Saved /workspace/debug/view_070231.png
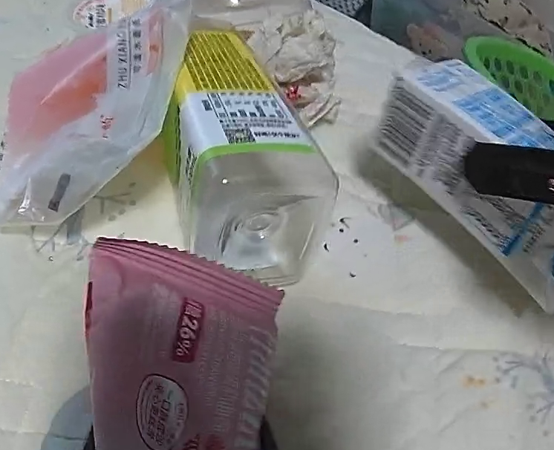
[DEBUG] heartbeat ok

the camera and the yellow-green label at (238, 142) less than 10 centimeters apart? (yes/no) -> No.
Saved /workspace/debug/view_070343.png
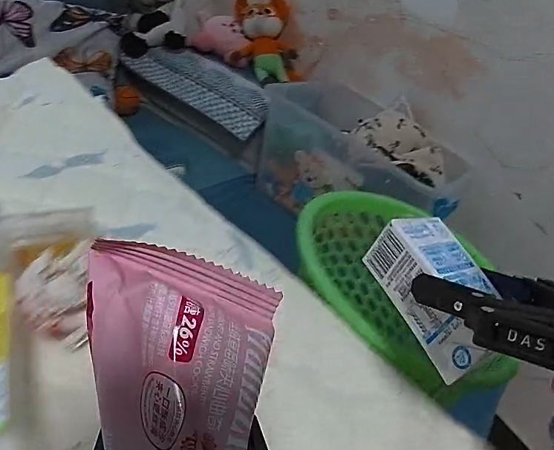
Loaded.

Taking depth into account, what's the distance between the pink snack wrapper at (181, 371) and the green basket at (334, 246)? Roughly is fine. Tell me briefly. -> Around 47 centimeters, point to point.
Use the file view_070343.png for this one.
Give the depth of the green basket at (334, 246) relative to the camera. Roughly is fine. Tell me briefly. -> Somewhere near 54 centimeters.
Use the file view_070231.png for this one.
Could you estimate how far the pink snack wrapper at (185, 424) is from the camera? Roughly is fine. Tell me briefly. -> That's 9 centimeters.
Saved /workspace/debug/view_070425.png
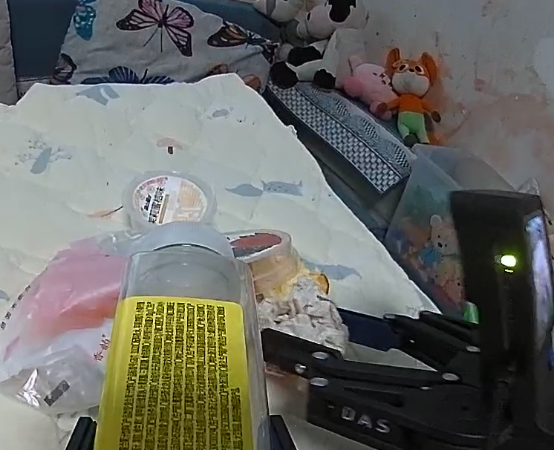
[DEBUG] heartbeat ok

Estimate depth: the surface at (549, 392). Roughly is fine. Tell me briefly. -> Depth: 14 centimeters.
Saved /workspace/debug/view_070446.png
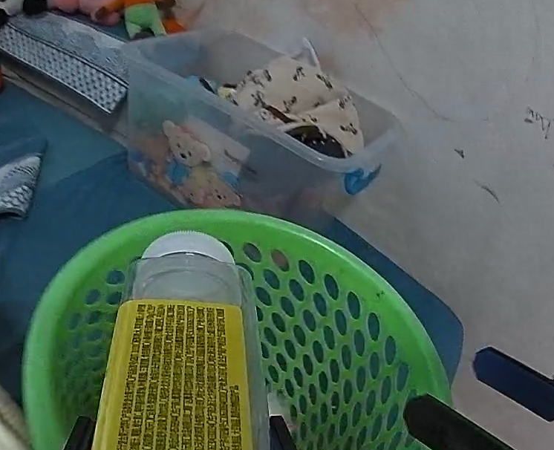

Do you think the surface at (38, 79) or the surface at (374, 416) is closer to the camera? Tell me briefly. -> The surface at (374, 416) is in front.
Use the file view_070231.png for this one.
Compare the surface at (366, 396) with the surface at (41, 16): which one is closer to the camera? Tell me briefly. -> The surface at (366, 396), I think.
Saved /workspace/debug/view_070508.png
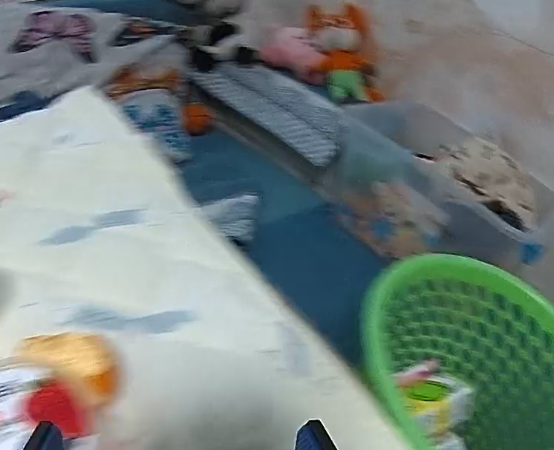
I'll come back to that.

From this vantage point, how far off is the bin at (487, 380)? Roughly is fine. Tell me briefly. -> Close to 47 centimeters.
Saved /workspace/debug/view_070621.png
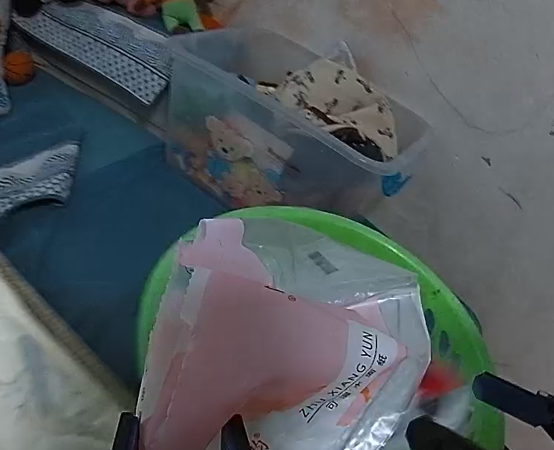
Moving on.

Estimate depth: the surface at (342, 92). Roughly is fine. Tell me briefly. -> Depth: 75 centimeters.
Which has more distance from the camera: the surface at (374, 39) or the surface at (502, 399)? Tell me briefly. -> The surface at (374, 39), I'd say.
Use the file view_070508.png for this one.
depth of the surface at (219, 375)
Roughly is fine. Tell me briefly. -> Its depth is about 27 centimeters.
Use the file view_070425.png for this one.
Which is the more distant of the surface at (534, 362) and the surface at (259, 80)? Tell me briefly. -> The surface at (259, 80) lies farther out.
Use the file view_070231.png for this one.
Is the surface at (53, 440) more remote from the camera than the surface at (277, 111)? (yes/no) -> No.
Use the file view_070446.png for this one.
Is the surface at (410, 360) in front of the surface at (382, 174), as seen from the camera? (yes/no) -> Yes.
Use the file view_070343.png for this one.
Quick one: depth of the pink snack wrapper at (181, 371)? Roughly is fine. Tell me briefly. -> The depth is 8 centimeters.
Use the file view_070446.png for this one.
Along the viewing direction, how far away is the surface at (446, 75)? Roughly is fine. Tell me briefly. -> It's about 75 centimeters away.
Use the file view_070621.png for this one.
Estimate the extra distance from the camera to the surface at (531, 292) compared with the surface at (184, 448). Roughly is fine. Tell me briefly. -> Around 73 centimeters, I think.
